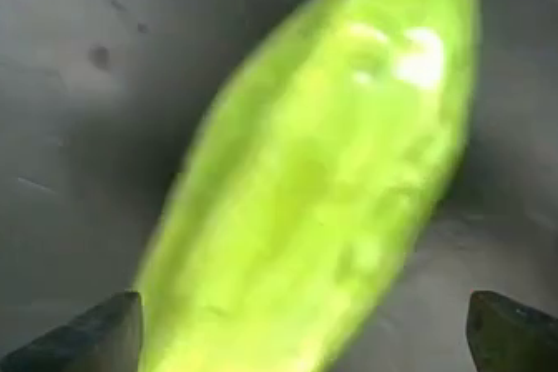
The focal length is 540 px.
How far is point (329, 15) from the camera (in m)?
0.100
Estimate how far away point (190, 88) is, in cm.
14.2
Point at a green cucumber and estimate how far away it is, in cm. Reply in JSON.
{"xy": [313, 208], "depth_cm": 10.2}
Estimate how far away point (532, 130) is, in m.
0.140
